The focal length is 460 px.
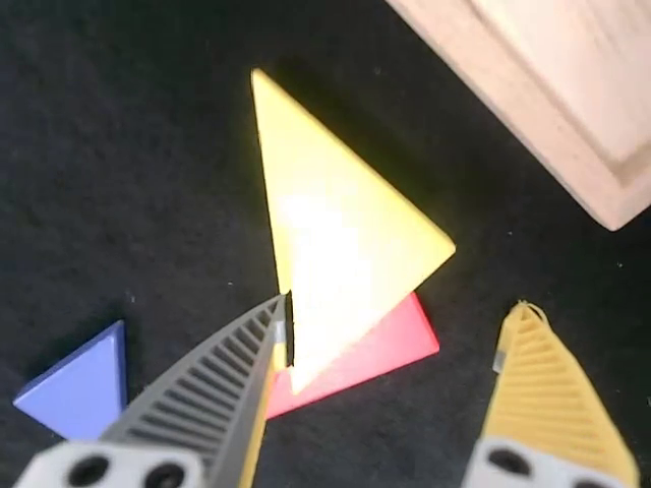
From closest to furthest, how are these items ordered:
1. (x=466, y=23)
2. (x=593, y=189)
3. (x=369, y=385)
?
(x=466, y=23) → (x=593, y=189) → (x=369, y=385)

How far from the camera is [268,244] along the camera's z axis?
0.448 ft

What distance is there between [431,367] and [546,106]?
93 millimetres

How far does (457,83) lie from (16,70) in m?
0.11

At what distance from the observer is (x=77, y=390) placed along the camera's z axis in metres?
0.15

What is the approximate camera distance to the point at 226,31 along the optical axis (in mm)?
109

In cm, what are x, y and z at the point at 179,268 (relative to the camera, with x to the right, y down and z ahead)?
(-4.1, 0.9, 13.9)

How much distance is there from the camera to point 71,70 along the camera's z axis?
0.11 metres

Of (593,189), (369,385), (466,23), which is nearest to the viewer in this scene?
(466,23)

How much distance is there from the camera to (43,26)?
0.11 m

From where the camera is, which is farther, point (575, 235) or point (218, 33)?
point (575, 235)

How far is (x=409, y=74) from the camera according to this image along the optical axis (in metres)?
0.12

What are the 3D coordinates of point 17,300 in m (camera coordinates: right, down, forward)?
(-0.090, 0.019, 0.141)

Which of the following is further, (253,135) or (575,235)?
(575,235)

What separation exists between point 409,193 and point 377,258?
0.074ft

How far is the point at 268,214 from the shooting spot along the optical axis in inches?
5.20

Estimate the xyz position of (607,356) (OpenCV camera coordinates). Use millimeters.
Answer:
(105, 43, 167)

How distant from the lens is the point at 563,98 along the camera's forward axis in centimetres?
12.1

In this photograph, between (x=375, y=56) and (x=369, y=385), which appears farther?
(x=369, y=385)

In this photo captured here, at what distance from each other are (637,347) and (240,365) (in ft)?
0.48

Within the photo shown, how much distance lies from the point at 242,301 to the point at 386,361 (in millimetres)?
50

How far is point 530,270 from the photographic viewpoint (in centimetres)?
14.7

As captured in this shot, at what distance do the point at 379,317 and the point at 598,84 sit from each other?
8.4cm
